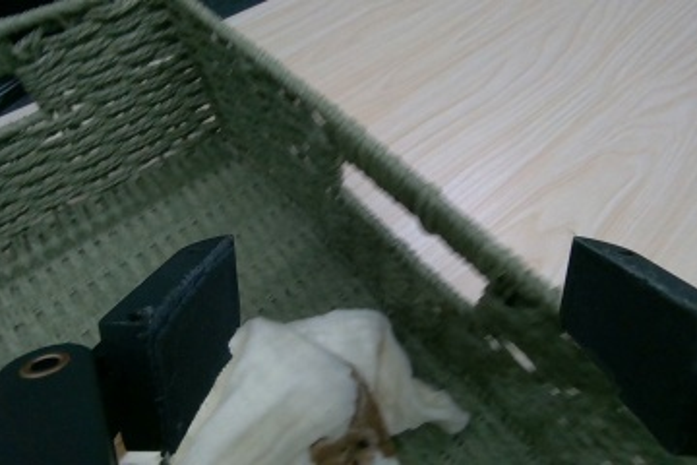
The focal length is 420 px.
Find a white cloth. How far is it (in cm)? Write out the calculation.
Position in the image: (279, 402)
Edge pixels: (309, 319), (320, 437)
Size in pixels = √((320 − 309)² + (437 − 319)²) = 119 px
Real size ≈ 4.9 cm
Depth = focal length × real size / size in pixels = 420 × 4.9 / 119 = 17.3 cm
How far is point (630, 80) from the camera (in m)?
0.359
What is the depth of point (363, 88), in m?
0.349
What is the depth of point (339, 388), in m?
0.171
